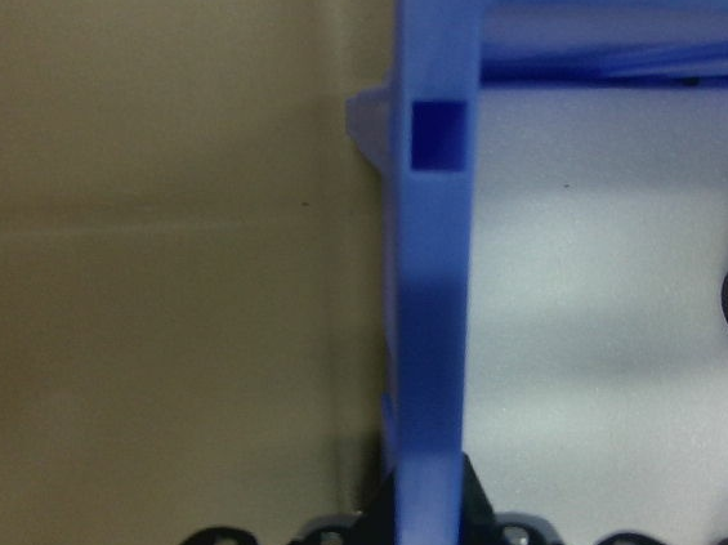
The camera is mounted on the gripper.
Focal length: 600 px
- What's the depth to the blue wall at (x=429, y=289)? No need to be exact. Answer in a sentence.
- The blue wall at (x=429, y=289) has a depth from the camera of 110 mm.
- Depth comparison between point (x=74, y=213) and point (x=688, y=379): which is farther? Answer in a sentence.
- Checking point (x=74, y=213) against point (x=688, y=379), the farther from the camera turns out to be point (x=688, y=379).
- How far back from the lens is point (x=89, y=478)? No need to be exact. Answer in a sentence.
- Seen from the camera, point (x=89, y=478) lies at a depth of 216 mm.
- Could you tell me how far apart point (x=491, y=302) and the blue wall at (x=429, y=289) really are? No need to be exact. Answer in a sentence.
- Taking depth into account, point (x=491, y=302) and the blue wall at (x=429, y=289) are 126 mm apart.
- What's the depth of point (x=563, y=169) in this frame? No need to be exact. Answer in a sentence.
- Point (x=563, y=169) is at a depth of 218 mm.
